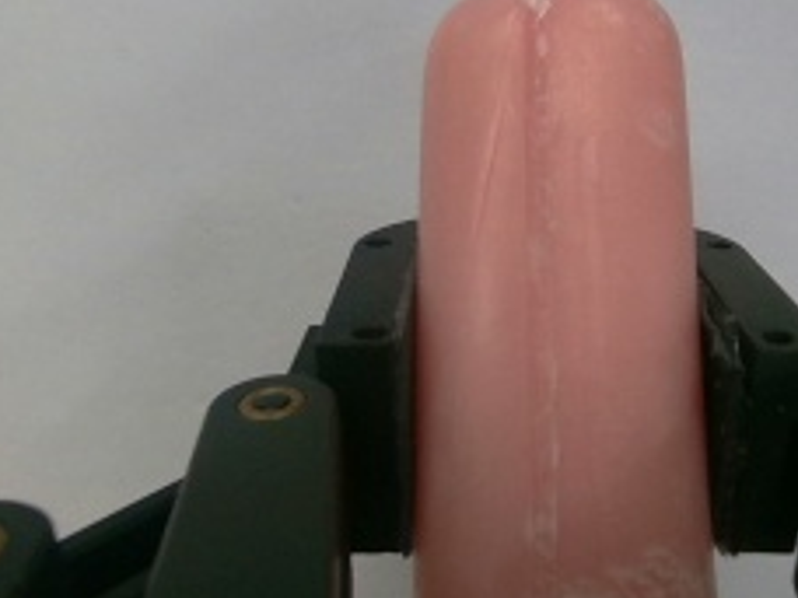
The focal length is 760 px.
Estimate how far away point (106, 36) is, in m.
0.173
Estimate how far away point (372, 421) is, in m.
0.080
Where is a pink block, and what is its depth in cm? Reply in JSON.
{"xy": [561, 498], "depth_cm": 7.5}
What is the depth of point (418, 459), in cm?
8.5
